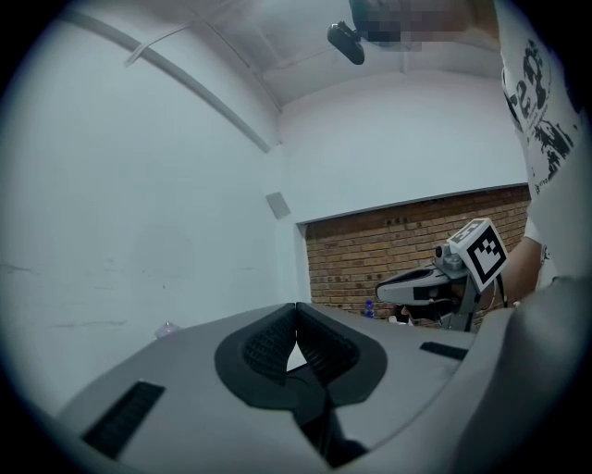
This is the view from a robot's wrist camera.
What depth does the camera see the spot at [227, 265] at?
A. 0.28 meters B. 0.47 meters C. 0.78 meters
C
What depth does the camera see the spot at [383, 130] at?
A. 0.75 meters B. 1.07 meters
B
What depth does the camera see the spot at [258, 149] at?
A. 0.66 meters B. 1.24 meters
B
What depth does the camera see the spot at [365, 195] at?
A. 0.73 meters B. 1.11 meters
B
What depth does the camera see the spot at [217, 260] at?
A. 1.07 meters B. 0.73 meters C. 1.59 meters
B
